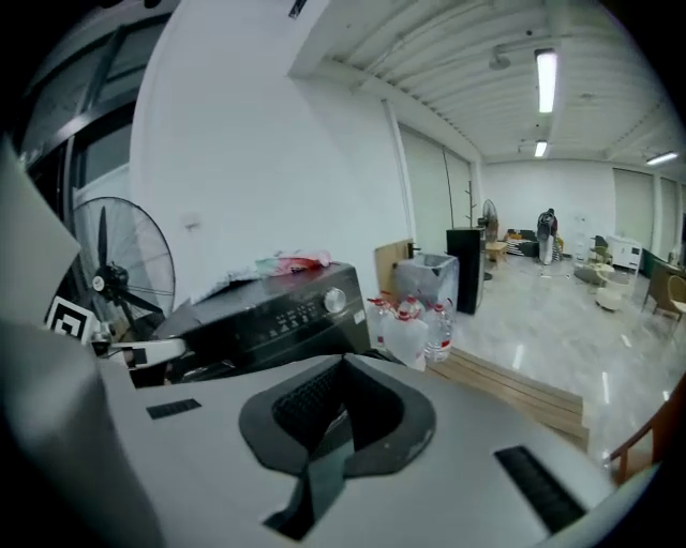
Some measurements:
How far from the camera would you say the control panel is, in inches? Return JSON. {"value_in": 13.5}
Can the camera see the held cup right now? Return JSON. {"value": false}
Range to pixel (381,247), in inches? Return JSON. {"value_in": 57.8}
